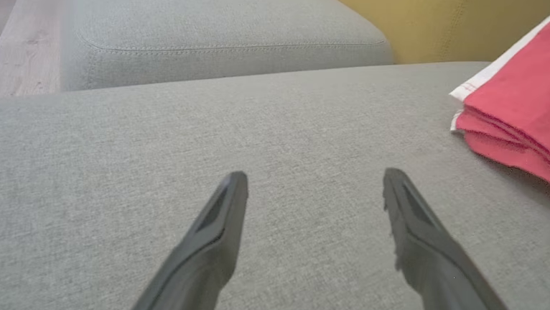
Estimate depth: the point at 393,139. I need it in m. 0.271 meters
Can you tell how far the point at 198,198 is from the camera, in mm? 204 millimeters
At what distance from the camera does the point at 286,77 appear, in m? 0.372 meters
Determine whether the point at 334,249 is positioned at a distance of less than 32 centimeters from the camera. yes
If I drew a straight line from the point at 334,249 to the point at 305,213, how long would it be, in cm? 2.8 centimeters
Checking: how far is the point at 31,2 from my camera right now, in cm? 159.6 centimeters
